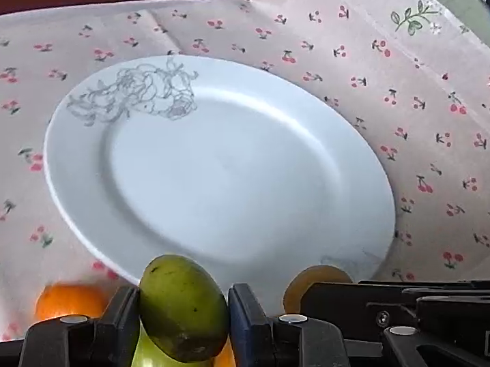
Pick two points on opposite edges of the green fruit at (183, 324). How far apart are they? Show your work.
Actual span ≈ 3.1 cm
Opposite edges: (182, 257), (185, 362)
Span in pixels = √((185 - 182)² + (362 - 257)²) = 105 px
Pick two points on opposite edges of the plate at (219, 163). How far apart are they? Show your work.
Actual span ≈ 20.2 cm
Opposite edges: (45, 141), (394, 219)
Span in pixels = √((394 - 45)² + (219 - 141)²) = 358 px
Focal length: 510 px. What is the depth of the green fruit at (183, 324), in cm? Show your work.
Depth = focal length · actual span / span in pixels = 510 · 3.1 / 105 = 15.1 cm
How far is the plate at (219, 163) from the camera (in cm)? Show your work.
Depth = focal length · actual span / span in pixels = 510 · 20.2 / 358 = 28.8 cm
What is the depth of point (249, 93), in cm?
34.2
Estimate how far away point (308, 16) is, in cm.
42.9
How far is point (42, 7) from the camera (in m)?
0.374
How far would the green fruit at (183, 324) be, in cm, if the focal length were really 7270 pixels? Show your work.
Depth = focal length · actual span / span in pixels = 7270 · 3.1 / 105 = 214.6 cm
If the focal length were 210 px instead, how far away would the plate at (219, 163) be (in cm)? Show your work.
Depth = focal length · actual span / span in pixels = 210 · 20.2 / 358 = 11.8 cm
